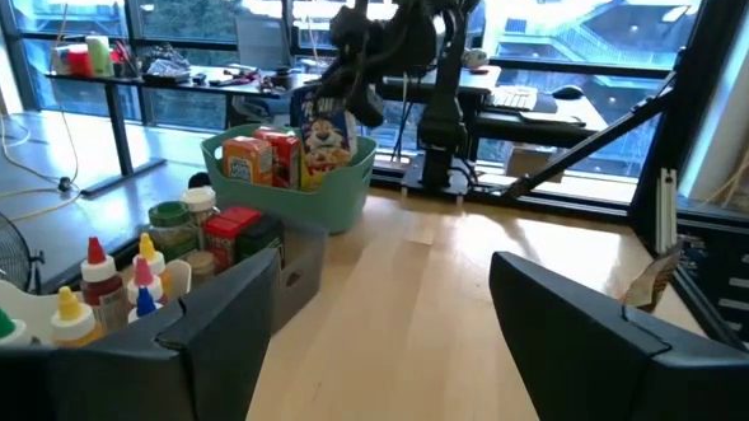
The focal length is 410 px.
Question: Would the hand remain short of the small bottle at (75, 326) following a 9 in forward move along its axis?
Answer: Nope.

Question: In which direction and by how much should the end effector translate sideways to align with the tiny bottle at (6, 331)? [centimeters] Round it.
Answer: Left by 25 cm.

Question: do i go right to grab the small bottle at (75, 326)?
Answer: Nope.

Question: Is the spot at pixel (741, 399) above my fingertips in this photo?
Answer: Nope.

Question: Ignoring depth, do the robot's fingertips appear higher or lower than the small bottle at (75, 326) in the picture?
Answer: Higher.

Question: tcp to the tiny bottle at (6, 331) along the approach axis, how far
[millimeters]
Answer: Roughly 144 mm.

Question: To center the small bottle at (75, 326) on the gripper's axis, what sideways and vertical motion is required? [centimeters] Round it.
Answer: Left by 22 cm; down by 14 cm.

